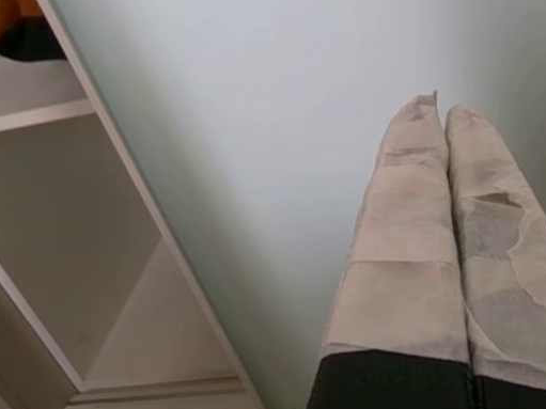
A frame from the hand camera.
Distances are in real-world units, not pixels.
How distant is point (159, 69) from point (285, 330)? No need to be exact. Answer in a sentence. The distance from point (285, 330) to point (159, 69) is 36 cm.
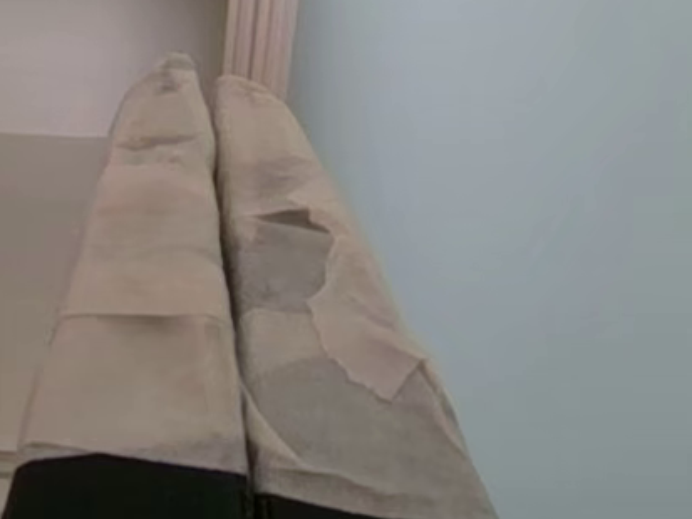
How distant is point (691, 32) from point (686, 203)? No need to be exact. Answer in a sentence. The distance from point (686, 203) to point (691, 32) is 12 cm.
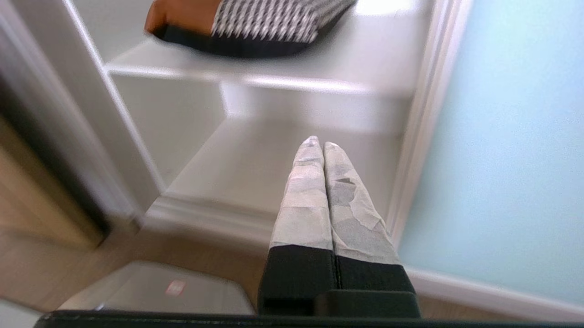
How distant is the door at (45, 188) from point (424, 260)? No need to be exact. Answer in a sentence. The distance from point (424, 260) to the door at (45, 188) is 102 cm.
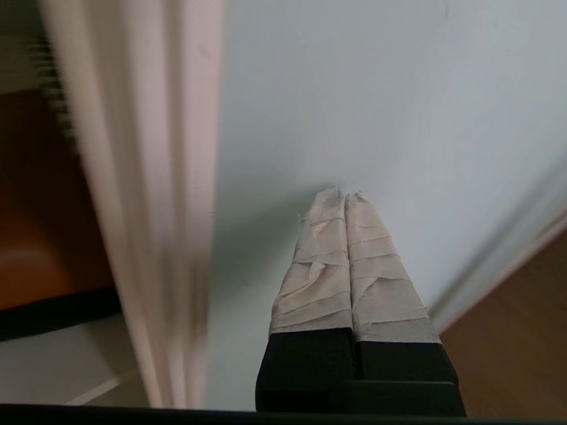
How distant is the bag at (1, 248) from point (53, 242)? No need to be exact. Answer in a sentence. The distance from point (53, 242) to the bag at (1, 248) is 3 cm.
